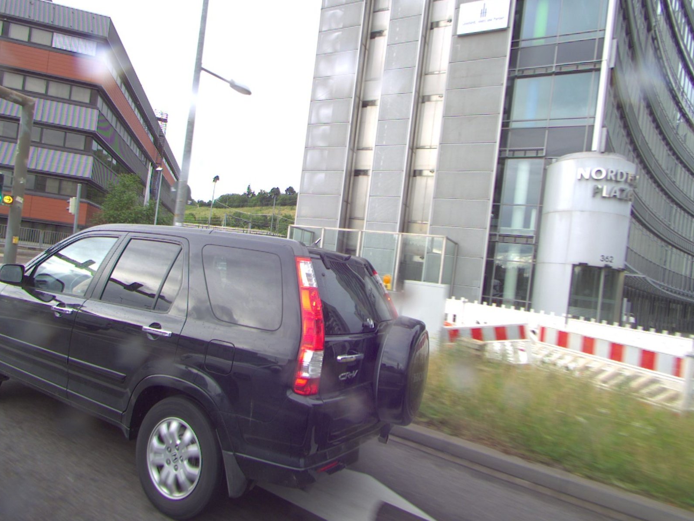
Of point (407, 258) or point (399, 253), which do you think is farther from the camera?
point (407, 258)

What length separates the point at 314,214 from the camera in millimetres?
21454

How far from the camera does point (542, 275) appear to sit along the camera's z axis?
57.5 feet

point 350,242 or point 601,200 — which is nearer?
point 601,200

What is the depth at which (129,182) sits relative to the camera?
36.8m

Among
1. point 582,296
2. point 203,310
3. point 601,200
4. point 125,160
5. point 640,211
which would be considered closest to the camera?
point 203,310

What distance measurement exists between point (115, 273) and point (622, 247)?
18.1 metres

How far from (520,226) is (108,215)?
3249cm

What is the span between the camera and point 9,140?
3453 cm

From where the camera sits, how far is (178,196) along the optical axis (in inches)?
327

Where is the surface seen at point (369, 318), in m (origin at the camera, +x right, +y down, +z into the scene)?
(0.13, 0.32, 2.46)

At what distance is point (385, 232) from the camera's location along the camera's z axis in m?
19.9

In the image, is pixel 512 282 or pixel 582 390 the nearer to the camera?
pixel 582 390

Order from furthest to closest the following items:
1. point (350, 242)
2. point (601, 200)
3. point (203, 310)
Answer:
point (350, 242)
point (601, 200)
point (203, 310)

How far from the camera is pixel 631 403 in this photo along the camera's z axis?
4796mm

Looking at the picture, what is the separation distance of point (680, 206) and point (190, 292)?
47.2 m

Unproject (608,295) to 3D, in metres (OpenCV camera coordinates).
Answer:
(10.59, 1.36, 18.01)

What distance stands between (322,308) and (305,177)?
20.1 meters

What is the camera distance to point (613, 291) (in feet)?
58.3

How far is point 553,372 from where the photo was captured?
21.0 ft

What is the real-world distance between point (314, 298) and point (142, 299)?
1443 millimetres

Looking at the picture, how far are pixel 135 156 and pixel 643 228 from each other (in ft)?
172

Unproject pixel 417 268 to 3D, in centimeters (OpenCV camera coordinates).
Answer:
(329, 35, 2045)
